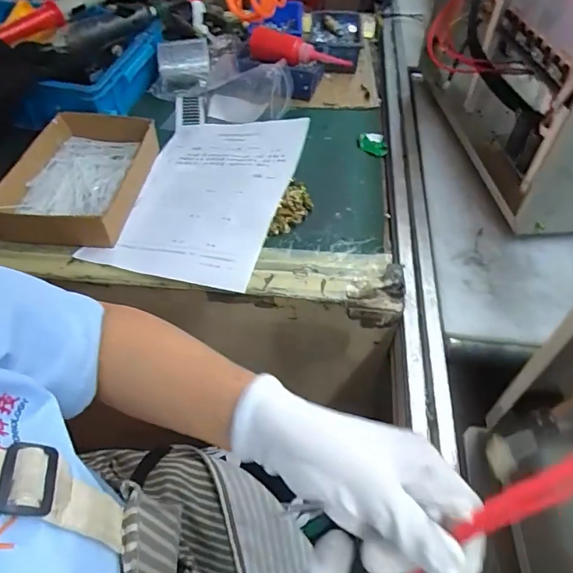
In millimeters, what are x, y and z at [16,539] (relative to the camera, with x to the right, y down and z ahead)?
(-134, 125, 227)

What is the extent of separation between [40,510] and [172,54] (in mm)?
752

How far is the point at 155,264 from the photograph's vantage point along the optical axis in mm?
518

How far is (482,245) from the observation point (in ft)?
1.923

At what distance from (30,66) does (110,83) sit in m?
0.126

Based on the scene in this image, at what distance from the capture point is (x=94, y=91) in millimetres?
637

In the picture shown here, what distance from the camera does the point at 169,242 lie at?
21.15 inches

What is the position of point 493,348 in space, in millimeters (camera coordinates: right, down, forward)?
(223, 66, 496)

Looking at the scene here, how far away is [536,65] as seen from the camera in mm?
578

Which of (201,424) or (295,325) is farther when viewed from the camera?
(295,325)

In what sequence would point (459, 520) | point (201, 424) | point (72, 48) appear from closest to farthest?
point (459, 520) → point (201, 424) → point (72, 48)

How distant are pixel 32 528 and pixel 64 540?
0.060 ft

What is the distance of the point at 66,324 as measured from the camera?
32.7 centimetres

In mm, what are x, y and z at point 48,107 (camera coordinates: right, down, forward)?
(-354, -265, 686)

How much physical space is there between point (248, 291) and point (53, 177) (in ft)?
1.033

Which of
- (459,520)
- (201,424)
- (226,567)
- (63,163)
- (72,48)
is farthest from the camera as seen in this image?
(72,48)

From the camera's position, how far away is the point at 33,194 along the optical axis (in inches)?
22.87

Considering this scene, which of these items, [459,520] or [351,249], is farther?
[351,249]

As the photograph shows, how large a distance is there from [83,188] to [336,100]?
1.423 feet

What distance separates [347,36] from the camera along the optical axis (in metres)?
0.850

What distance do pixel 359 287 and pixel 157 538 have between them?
30.8cm

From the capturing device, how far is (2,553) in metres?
0.220
